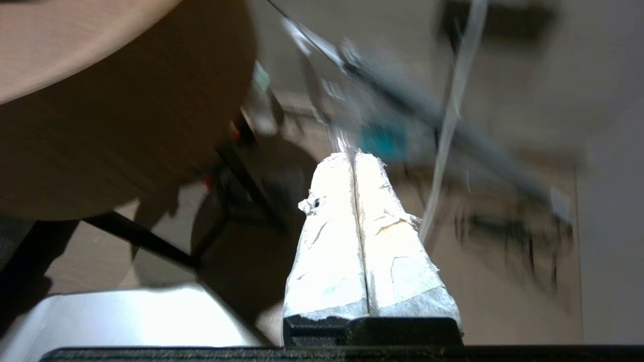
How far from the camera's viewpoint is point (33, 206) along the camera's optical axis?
304 millimetres

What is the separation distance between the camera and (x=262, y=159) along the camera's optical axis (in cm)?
86.9

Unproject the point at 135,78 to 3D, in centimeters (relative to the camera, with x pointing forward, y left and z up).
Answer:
(24.5, 14.4, 7.9)

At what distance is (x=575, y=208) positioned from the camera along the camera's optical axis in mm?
769

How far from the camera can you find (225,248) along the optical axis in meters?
0.79

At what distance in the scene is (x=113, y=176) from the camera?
30.1cm

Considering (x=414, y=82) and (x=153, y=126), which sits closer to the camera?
(x=153, y=126)

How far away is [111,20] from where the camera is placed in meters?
0.23

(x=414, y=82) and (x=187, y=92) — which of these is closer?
(x=187, y=92)

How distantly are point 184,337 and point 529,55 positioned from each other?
719 mm

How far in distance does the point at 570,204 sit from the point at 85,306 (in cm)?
101.1

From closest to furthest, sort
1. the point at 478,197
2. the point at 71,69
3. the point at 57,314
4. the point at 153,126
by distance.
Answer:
the point at 71,69 < the point at 153,126 < the point at 57,314 < the point at 478,197

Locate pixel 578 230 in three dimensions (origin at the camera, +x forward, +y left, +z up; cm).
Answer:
(73.7, -58.8, -11.4)

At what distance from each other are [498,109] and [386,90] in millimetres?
264

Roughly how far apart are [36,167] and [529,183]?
0.81 meters

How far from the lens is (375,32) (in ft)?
1.99

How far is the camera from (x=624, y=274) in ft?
1.92

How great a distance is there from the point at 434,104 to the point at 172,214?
703mm

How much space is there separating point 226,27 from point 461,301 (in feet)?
2.23

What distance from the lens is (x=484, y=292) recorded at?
27.25 inches

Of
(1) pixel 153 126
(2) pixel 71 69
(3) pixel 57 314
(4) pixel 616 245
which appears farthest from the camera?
(4) pixel 616 245

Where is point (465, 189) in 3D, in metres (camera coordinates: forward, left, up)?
(0.787, -0.347, -0.020)

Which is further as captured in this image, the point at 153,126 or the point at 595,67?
the point at 595,67
